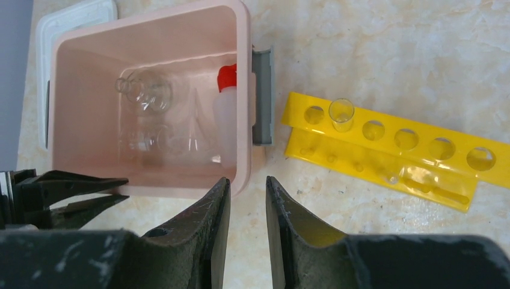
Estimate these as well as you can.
[request] In camera-relative terms, what left/right, up/down and forward/back movement carries the grey latch located at (263, 63) to the position of the pink bin located at (190, 38)?
[reply] left by 3.7 inches, up by 2.2 inches, forward by 2.8 inches
[request] Toward which side edge of the image should the bottle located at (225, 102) be moved to line up with the gripper?
[reply] right
[request] Picture-wise, does getting the pink bin located at (190, 38) to the bottle require moving it down or up?
[reply] down
